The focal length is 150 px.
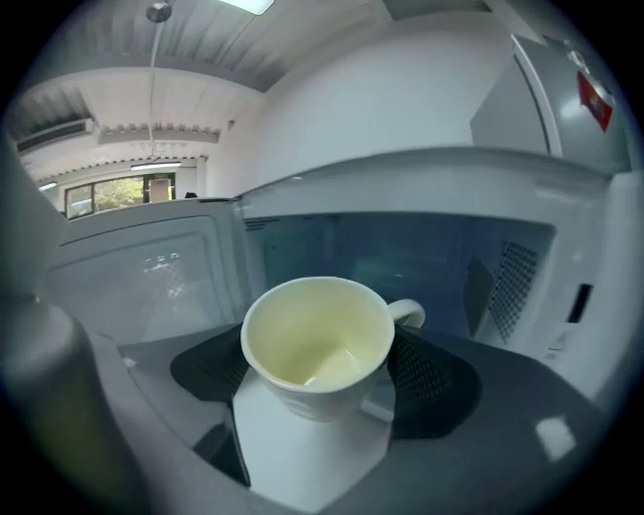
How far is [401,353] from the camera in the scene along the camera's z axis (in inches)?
2.44
